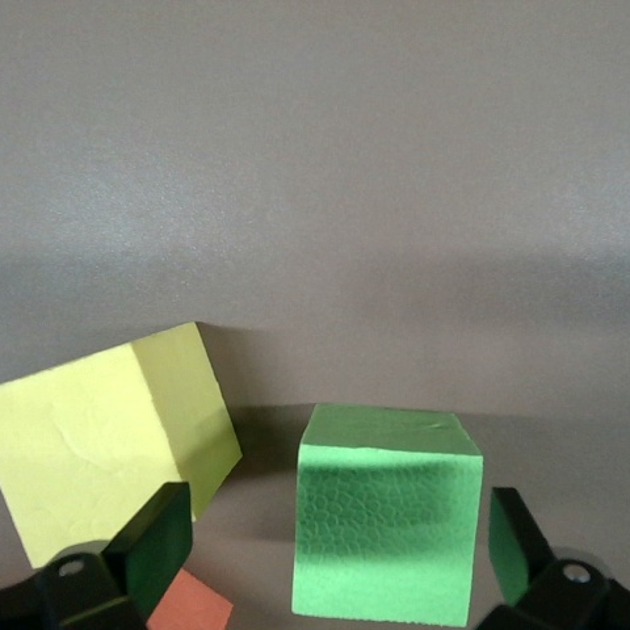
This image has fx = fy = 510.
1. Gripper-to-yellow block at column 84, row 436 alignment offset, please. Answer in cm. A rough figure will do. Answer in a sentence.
Relative to where the gripper currently aims, the yellow block at column 84, row 436 lies 9 cm to the left and 2 cm up.
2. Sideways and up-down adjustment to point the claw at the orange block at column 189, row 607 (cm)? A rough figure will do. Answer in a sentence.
To aim the arm at the orange block at column 189, row 607, jog it 7 cm to the left and 7 cm down.
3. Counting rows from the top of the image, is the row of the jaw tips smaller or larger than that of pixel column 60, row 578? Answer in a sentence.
The row number is smaller for the jaw tips.
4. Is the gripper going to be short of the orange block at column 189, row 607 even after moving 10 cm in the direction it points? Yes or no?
No
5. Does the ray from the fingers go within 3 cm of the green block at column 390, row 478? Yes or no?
Yes
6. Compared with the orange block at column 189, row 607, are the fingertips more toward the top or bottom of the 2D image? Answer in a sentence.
The fingertips are closer to the top edge than the orange block at column 189, row 607.
